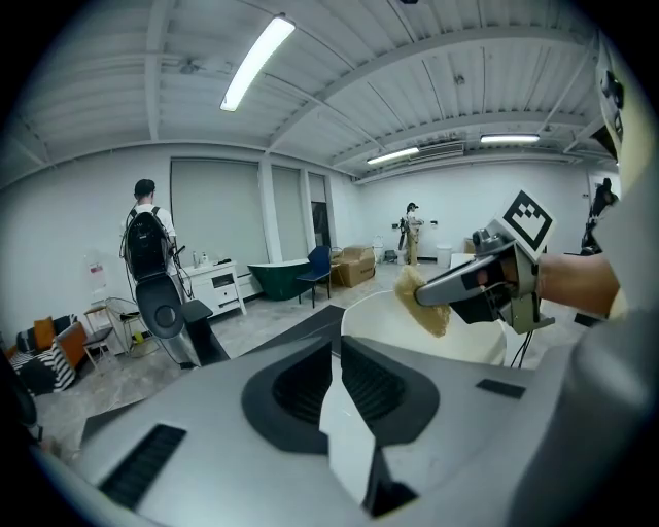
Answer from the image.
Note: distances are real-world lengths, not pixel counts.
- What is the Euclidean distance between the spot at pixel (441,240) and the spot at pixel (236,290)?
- 4.72 m.
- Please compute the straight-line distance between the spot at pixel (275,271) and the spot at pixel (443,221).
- 4.19 m.
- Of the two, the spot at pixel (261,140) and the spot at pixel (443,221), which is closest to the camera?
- The spot at pixel (261,140).
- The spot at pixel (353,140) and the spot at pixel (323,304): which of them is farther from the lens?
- The spot at pixel (353,140).
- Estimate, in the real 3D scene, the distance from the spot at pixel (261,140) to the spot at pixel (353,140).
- 1.89 m.
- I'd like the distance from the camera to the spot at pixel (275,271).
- 2.35 m.
